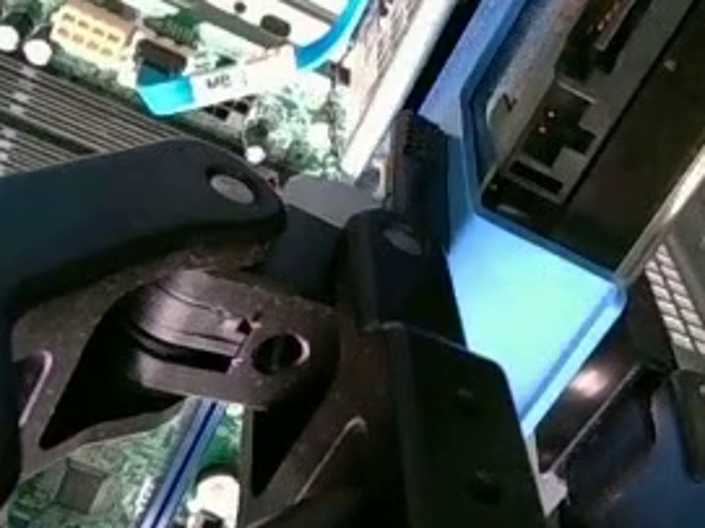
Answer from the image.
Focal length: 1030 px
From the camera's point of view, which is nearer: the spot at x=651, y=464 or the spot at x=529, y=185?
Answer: spot at x=651, y=464
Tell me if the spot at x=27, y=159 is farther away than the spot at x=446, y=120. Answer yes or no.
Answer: yes
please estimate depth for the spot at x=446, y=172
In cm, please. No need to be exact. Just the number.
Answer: 15
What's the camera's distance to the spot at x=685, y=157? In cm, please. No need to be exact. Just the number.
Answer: 13
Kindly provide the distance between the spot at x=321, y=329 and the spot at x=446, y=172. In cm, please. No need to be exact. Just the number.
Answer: 5
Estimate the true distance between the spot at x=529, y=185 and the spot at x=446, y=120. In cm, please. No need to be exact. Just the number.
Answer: 3
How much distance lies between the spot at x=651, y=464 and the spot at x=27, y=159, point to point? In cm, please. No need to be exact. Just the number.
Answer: 24
